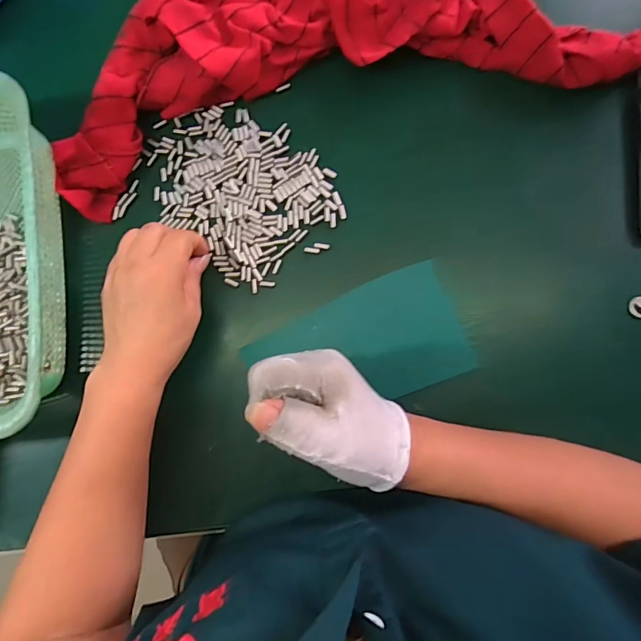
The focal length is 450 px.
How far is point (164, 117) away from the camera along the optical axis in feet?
1.36

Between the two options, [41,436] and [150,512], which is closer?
[150,512]

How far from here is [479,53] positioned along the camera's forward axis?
0.38m

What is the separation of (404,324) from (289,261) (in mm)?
115

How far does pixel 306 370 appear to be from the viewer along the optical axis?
265 millimetres

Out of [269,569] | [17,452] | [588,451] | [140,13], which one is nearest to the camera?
[269,569]

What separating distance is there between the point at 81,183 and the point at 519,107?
0.41m

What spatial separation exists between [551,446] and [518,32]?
13.03 inches

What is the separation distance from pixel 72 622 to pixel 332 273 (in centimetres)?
31.7

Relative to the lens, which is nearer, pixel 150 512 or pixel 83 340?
pixel 150 512

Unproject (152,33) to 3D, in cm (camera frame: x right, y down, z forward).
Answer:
(-15.1, -25.8, 38.5)

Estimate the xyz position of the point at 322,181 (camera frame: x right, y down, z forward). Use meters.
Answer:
(0.001, -0.127, 0.401)

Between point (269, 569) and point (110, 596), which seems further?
point (110, 596)

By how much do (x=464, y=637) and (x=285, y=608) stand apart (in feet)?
0.27

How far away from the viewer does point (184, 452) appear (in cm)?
39.3

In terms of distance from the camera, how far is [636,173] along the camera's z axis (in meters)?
0.38

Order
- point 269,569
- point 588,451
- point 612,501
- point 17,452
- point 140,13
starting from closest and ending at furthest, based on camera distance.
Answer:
point 269,569, point 612,501, point 588,451, point 140,13, point 17,452

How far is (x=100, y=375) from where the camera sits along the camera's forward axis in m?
0.34

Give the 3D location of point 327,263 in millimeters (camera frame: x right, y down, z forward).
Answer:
(6, -52, 398)

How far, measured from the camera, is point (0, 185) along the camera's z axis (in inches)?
16.41

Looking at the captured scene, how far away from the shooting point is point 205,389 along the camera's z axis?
1.309 ft

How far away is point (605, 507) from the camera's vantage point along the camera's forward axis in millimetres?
301

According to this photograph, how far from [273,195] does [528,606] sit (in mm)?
342
